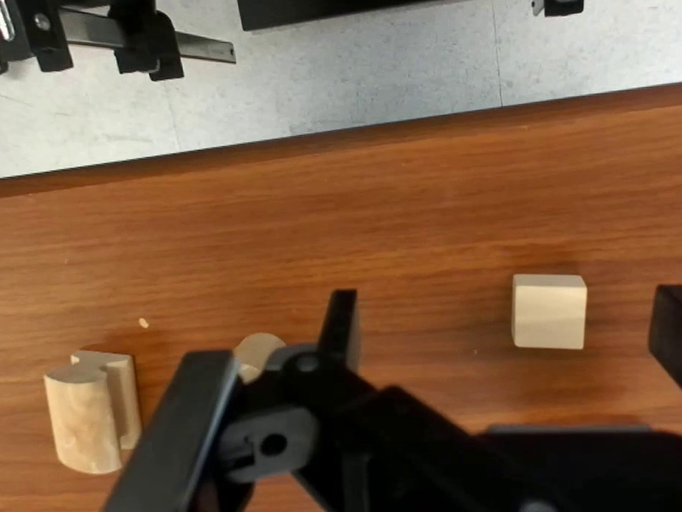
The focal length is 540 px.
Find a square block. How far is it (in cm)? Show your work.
Location: (549, 295)
Endpoints: (512, 310), (585, 312)
Size in pixels = √((585 − 512)² + (312 − 310)²) = 73 px
Physical size ≈ 3.2 cm
Depth = focal length × physical size ÷ size in pixels = 540 × 3.2 ÷ 73 = 23.7 cm
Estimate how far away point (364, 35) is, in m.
0.959
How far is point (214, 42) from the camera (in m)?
0.448
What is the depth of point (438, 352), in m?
0.265
